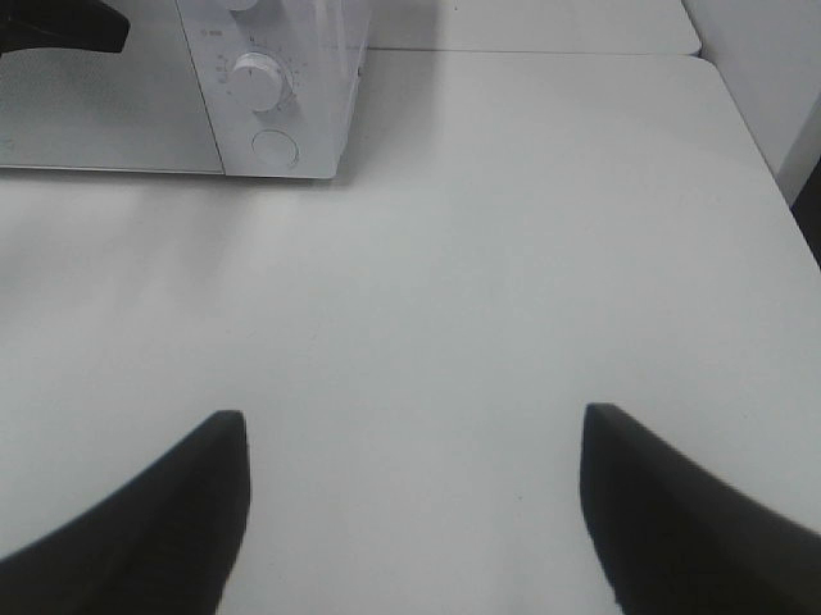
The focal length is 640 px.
Q1. How far must I translate sideways so my jaws align with the microwave at (277, 77)?
A1. My estimate is 8.4 cm to the left.

Q2. How far back from the lens is the microwave at (277, 77)?
A2. Depth: 44.5 cm.

Q3. Gripper-frame vertical error to the microwave at (277, 77)?
A3. 4.8 cm up in the tool frame.

